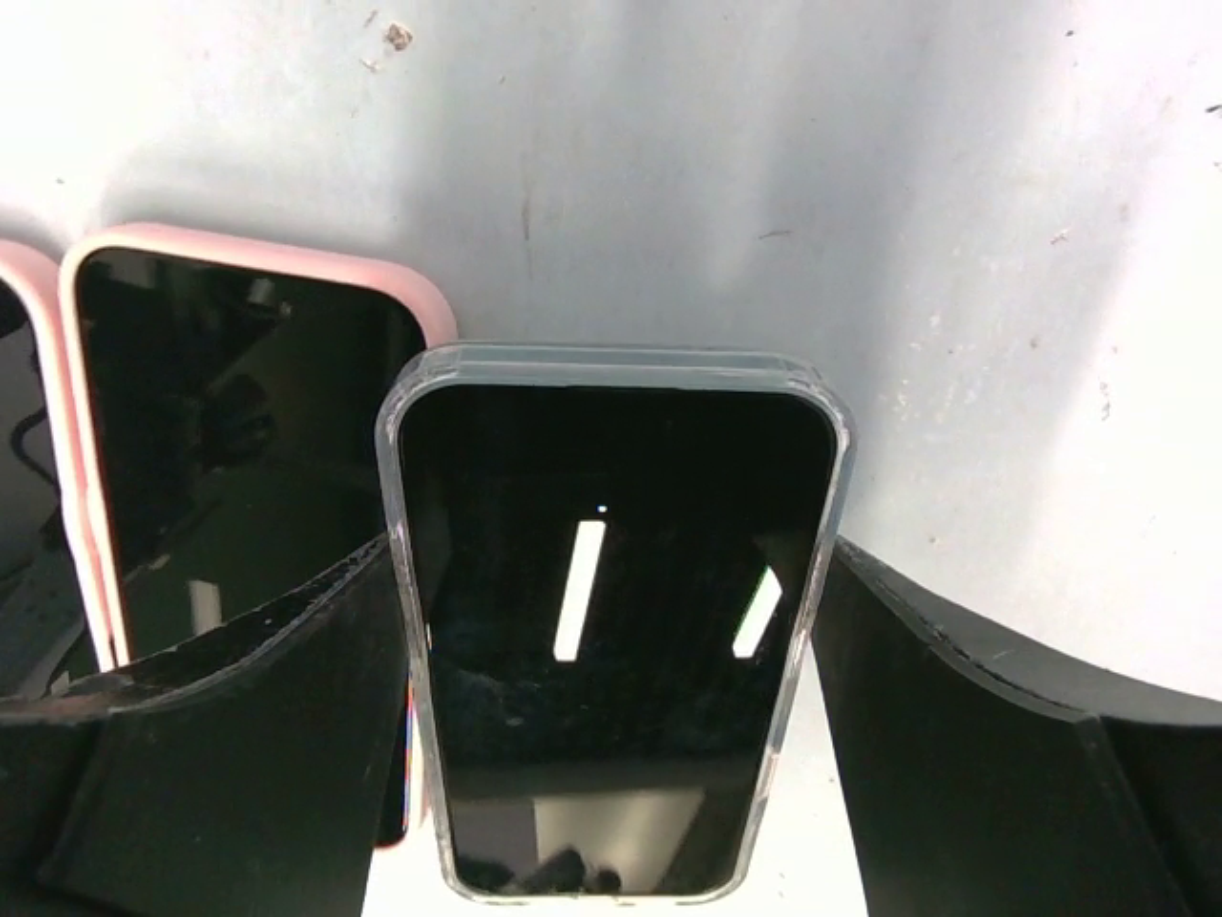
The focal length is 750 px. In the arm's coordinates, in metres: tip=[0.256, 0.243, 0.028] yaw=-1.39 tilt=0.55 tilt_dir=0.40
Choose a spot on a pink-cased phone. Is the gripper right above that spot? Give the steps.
Pink-cased phone: at (86, 520)
Going straight down, the gripper lands at: (613, 547)
Offset right in the image ~ -0.120 m
Offset up in the image ~ 0.000 m
Image right, in the arm's axes = (cos(yaw), sin(yaw)) = (cos(-1.39), sin(-1.39)) = (0.180, -0.984)
Image up, in the arm's axes = (-sin(yaw), cos(yaw)) = (0.984, 0.180)
Move = offset right * image right + offset up * image up = -0.120 * (0.180, -0.984) + 0.000 * (0.984, 0.180) = (-0.022, 0.118) m
Target = tip + move = (0.256, 0.243) + (-0.022, 0.118) = (0.234, 0.361) m
Length of the move = sqrt((-0.022)**2 + 0.118**2) = 0.120 m
Lined up (within 0.02 m)? 0.120 >= 0.02, so no
